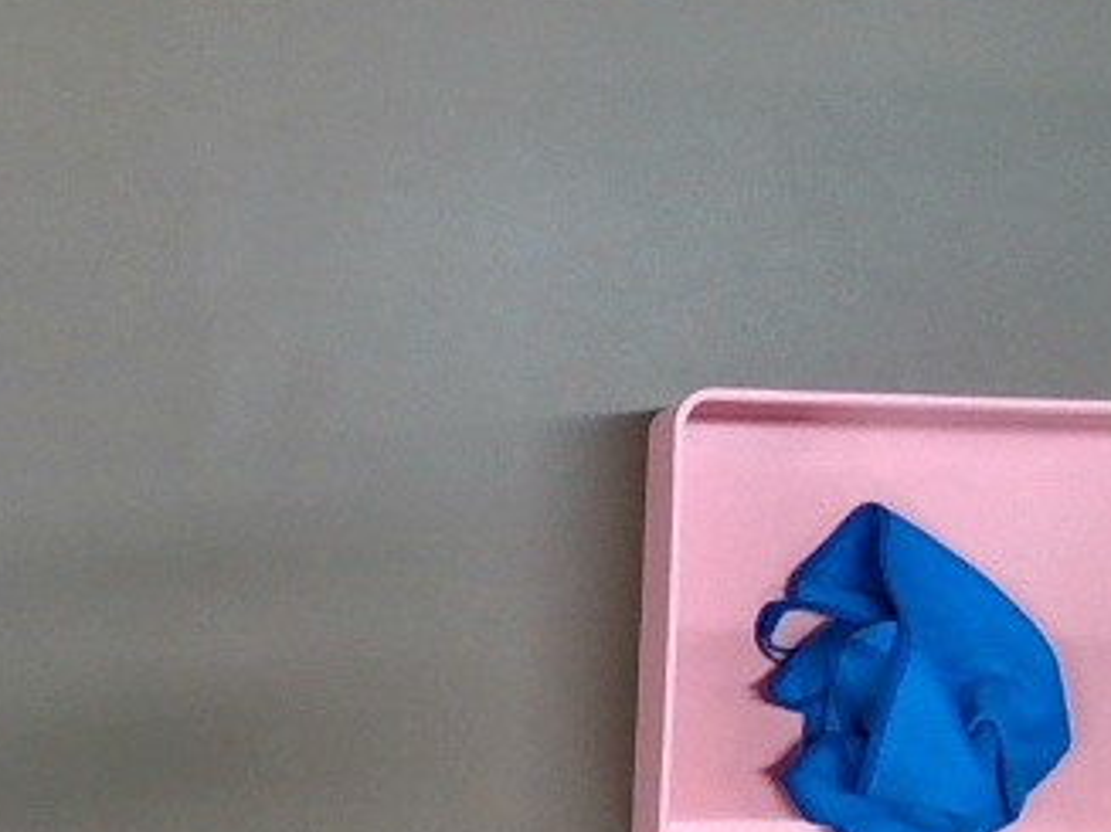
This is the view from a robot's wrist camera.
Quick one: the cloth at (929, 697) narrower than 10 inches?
Yep.
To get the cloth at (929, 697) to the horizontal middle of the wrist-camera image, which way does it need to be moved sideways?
Left.
